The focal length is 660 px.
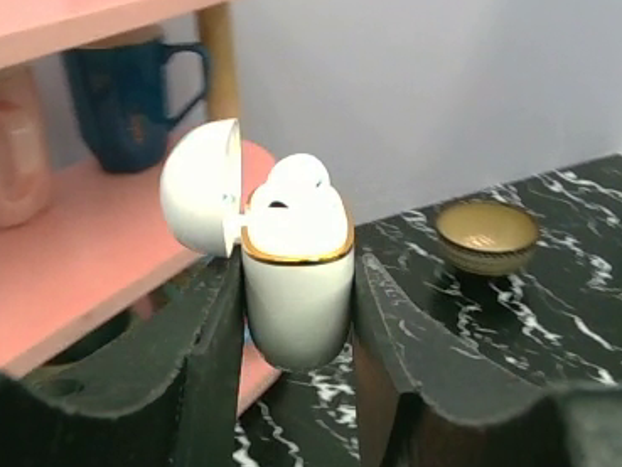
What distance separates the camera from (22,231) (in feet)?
1.528

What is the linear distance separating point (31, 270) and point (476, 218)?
495 mm

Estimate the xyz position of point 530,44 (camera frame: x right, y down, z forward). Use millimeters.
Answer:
(279, -241, 822)

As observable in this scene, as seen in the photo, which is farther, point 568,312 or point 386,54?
point 386,54

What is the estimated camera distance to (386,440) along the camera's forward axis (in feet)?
0.266

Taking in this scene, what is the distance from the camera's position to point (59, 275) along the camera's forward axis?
16.47 inches

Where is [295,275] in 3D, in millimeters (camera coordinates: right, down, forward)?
(-3, 8, 124)

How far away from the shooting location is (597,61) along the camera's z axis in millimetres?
888

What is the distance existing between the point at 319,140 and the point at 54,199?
33.4cm

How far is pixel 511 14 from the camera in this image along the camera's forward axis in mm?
787

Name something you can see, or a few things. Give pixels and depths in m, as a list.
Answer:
- gold bowl (486,235): 0.740 m
- white charging case (299,282): 0.124 m

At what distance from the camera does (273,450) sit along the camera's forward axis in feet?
1.777

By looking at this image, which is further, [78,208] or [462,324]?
[462,324]

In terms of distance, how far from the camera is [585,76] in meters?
0.892

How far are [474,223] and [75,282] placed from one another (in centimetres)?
47.6

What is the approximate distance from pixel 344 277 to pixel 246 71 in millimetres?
579

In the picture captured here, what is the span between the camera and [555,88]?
0.877 metres

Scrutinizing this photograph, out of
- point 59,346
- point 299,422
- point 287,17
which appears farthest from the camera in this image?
point 287,17
